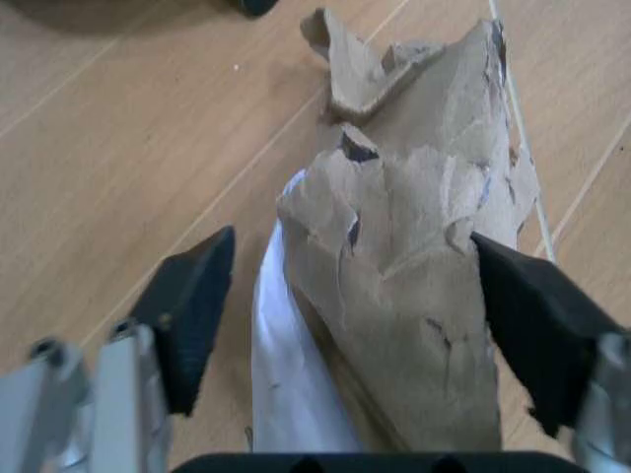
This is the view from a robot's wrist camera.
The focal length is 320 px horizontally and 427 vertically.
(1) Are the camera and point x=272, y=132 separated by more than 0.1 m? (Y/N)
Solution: Y
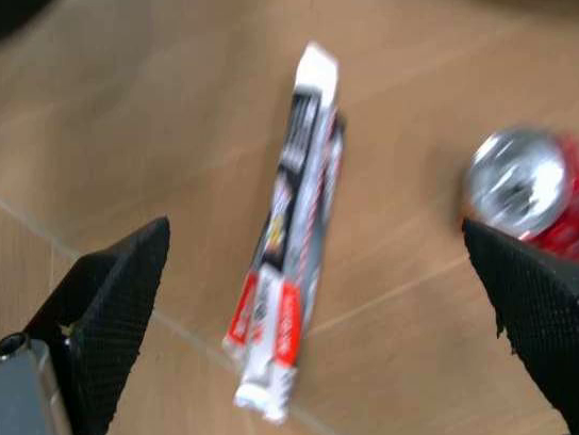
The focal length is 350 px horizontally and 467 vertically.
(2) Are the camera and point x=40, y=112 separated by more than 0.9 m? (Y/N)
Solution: N
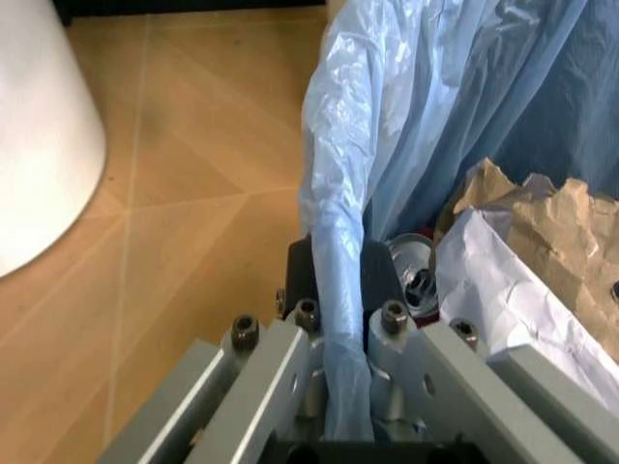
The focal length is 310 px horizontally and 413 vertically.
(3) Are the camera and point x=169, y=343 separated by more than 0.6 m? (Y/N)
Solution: N
